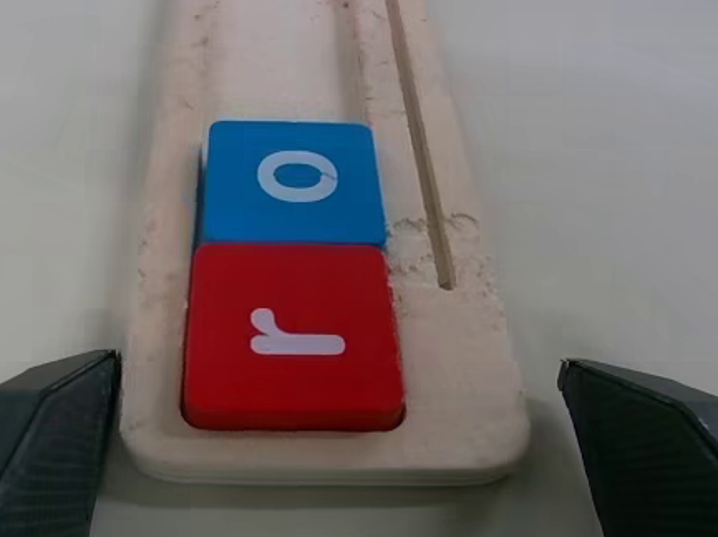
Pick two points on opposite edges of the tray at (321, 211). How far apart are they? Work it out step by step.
True size ≈ 6.0 cm
Edge pixels: (141, 211), (478, 211)
Apparent size = 478 - 141 = 337 px
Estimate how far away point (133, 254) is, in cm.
12.1
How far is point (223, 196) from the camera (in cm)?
10.6
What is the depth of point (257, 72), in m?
0.140
